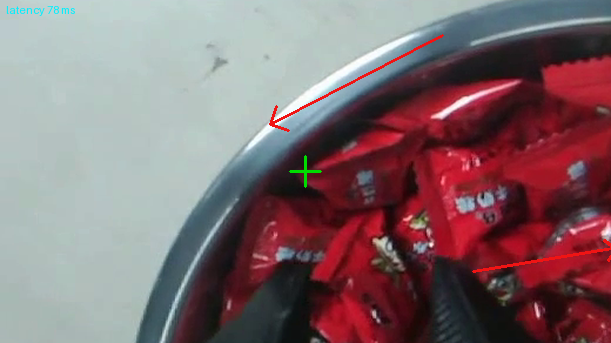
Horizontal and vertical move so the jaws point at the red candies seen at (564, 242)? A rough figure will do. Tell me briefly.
Approximately 2 inches to the right and 0 inches up.
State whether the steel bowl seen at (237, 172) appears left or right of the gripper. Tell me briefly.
left
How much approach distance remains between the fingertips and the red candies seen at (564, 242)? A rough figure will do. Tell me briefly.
1 inch forward.
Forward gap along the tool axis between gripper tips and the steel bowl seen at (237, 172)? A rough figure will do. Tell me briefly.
1 inch from the fingertips.
